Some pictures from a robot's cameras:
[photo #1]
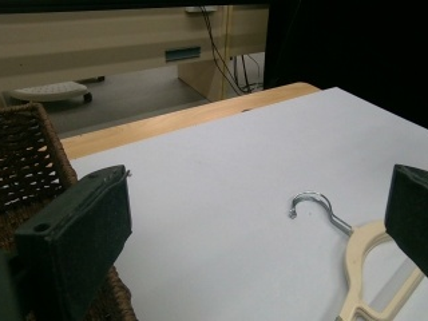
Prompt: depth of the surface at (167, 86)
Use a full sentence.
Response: The surface at (167, 86) appears at a camera distance of 82.9in.

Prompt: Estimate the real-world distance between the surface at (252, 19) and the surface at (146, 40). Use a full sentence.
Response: The direct distance between the surface at (252, 19) and the surface at (146, 40) works out to 25.4in.

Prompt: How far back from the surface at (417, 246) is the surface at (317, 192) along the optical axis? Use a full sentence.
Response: The surface at (317, 192) sits deeper in the scene than the surface at (417, 246), by 12.4in.

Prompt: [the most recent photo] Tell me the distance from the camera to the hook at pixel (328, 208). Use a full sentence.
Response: The hook at pixel (328, 208) appears at a camera distance of 14.4in.

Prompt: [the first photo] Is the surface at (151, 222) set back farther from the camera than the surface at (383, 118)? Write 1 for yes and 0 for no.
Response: 0

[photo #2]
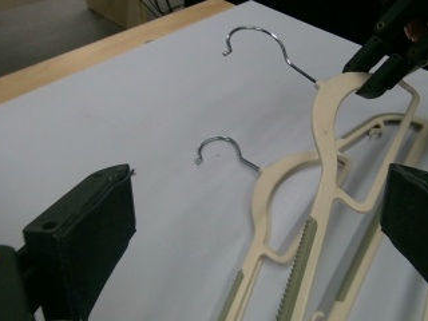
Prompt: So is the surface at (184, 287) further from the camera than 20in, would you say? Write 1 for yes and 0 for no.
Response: 0

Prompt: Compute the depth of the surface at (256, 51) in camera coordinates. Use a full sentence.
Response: The surface at (256, 51) appears at a camera distance of 19.1in.

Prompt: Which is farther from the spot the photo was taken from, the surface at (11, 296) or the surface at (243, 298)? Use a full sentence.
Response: Given the surface at (11, 296) and the surface at (243, 298), the farther one from the lens is the surface at (243, 298).

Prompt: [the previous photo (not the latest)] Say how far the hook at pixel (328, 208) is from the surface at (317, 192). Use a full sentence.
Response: Measured in 3D, the distance from the hook at pixel (328, 208) to the surface at (317, 192) is 1.3in.

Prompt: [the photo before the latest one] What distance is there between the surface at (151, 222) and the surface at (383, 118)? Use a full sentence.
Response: Between the surface at (151, 222) and the surface at (383, 118), the distance is 19.9in.

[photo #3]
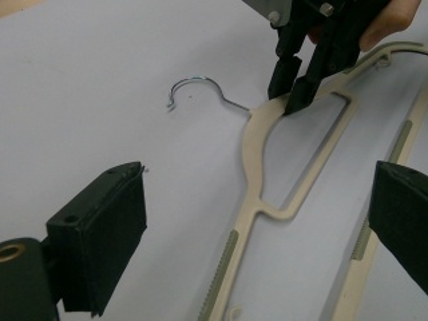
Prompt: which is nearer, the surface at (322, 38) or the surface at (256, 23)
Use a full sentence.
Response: Checking the surface at (322, 38) against the surface at (256, 23), the one with less depth is the surface at (322, 38).

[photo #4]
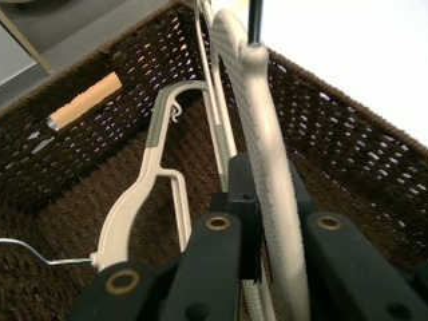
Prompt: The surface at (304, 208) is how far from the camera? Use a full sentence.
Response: The surface at (304, 208) lies at roughly 3.2in from the camera.

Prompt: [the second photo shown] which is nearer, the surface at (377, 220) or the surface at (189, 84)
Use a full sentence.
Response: From the camera's viewpoint, the closer of the surface at (377, 220) and the surface at (189, 84) is the surface at (377, 220).

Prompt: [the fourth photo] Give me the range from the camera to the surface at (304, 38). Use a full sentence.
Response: The surface at (304, 38) appears at a camera distance of 16.0in.

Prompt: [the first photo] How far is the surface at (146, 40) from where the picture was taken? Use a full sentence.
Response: The surface at (146, 40) sits 56.4in from the camera.

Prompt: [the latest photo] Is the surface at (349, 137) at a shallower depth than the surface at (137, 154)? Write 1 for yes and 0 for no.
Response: 1

